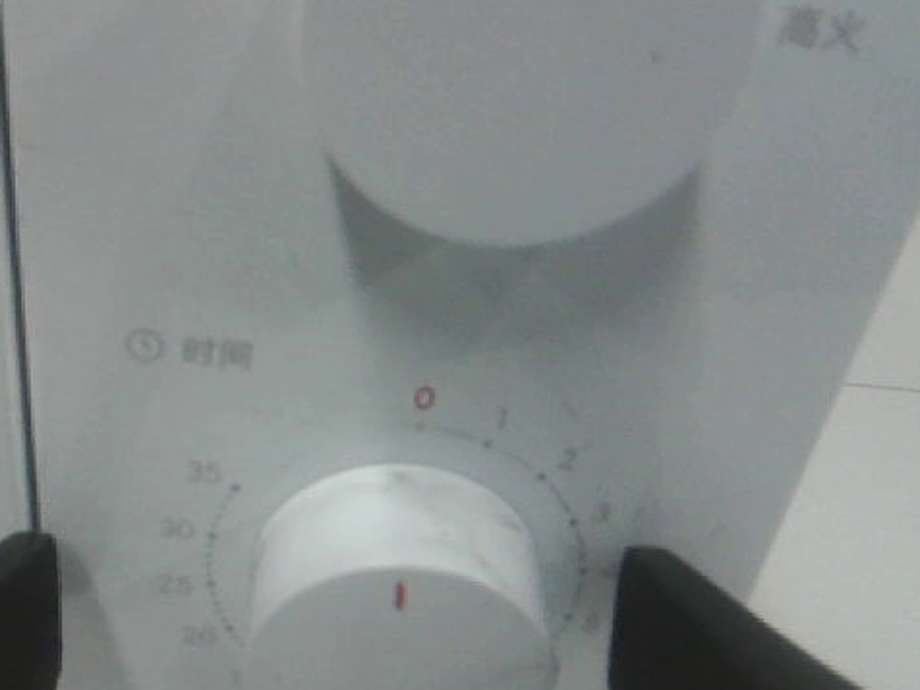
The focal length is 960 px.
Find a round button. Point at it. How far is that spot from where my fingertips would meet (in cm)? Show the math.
Where the fingertips would meet: at (349, 605), depth ≈ 12.0 cm
Round button: at (515, 82), depth ≈ 7.7 cm
Forward = object depth - fingertip depth = 7.7 - 12.0 = -4.3 cm
Right of the fingertips ≈ 1.3 cm
Down from the fingertips ≈ -5.3 cm
Total distance = sqrt(forward^2 + right^2 + down^2) = sqrt((-4.3)^2 + 1.3^2 + (-5.3)^2) = 6.9 cm
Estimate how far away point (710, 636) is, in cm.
9.7
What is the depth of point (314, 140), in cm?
9.6
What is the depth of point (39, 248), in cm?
10.2
